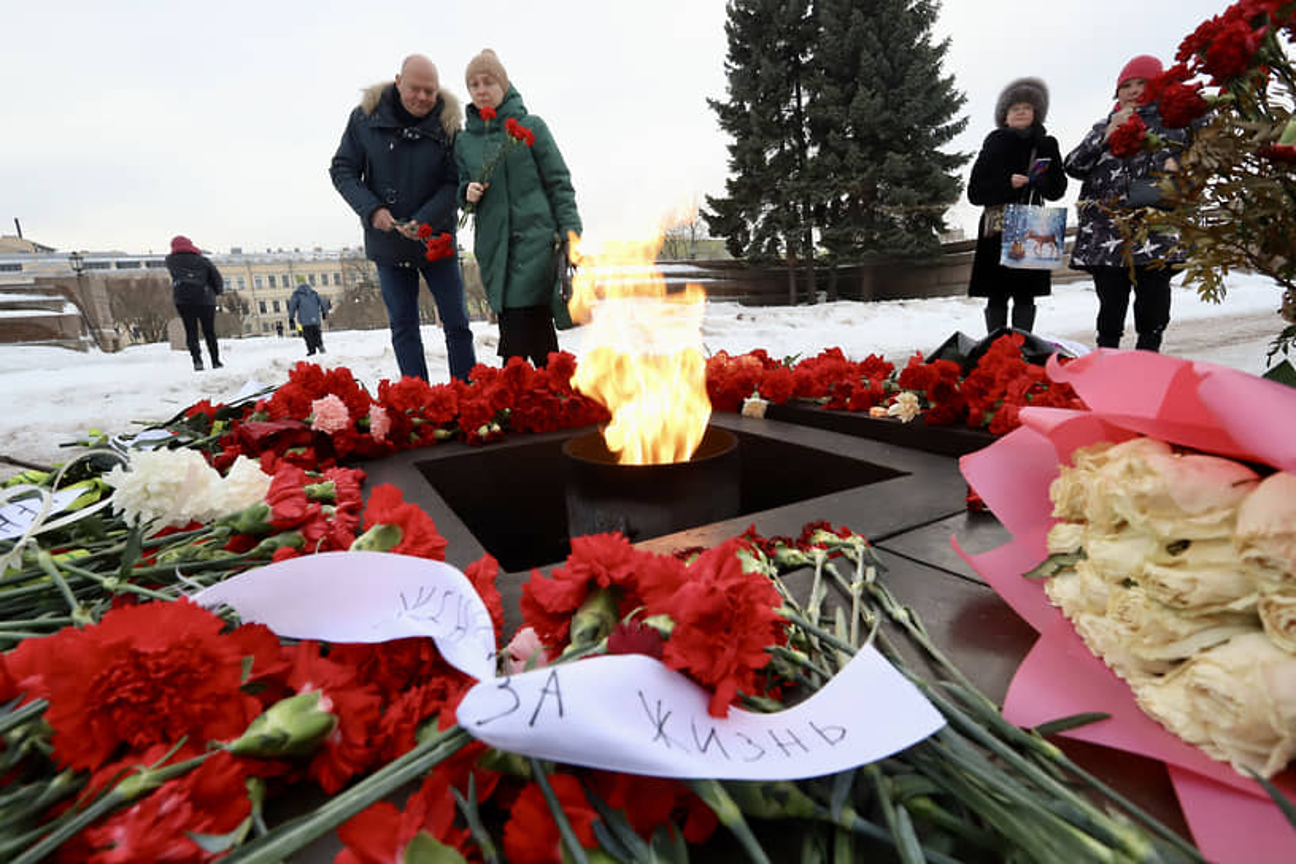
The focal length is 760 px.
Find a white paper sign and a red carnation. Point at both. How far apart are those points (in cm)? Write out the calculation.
White paper sign: pixel (593, 686), depth ≈ 30.1 cm
Red carnation: pixel (723, 624), depth ≈ 32.3 cm
Offset in the image plane ≈ 5.7 cm
Depth offset = 32.3 - 30.1 = 2.2 cm
Total distance = sqrt(offset in the image plane^2 + depth offset^2) = sqrt(5.7^2 + 2.2^2) = 6.1 cm
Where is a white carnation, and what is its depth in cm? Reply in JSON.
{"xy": [167, 488], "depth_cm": 45.1}
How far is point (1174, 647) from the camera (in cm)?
32.0
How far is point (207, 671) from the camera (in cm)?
31.4
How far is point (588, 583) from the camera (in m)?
0.353
